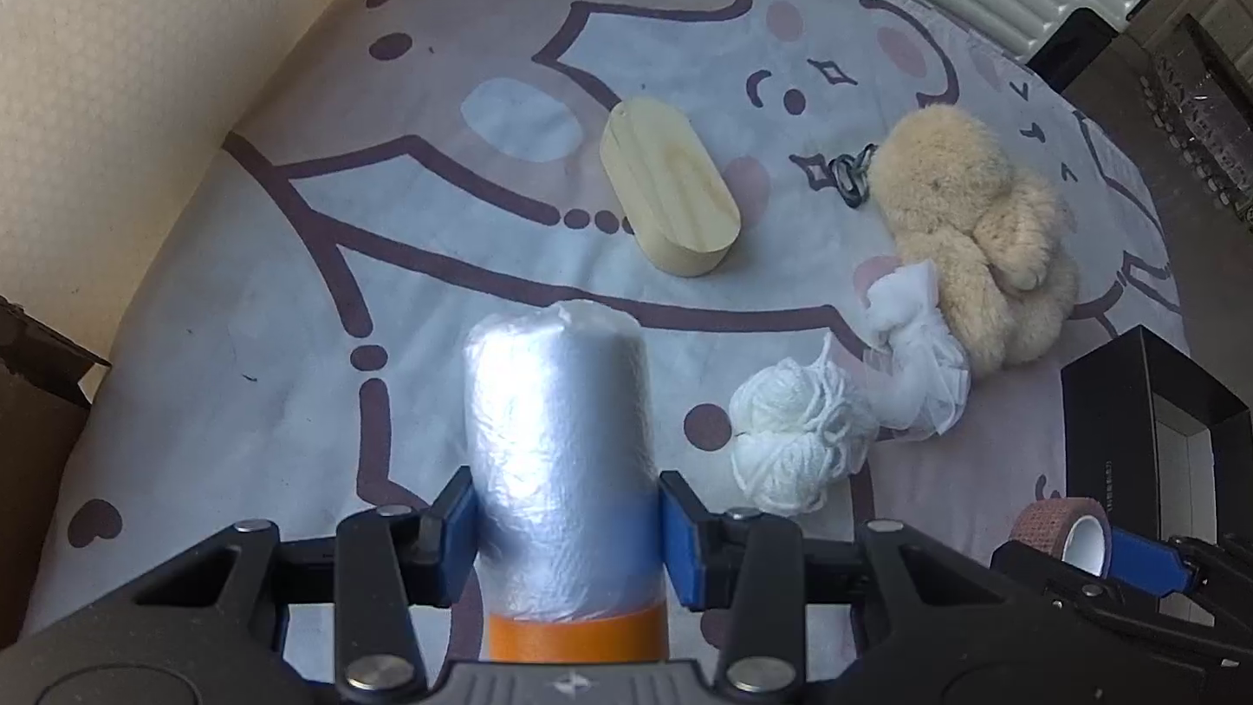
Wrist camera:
the plastic bag roll @ [555, 380] vs the tape roll @ [1070, 528] nearer camera:
the plastic bag roll
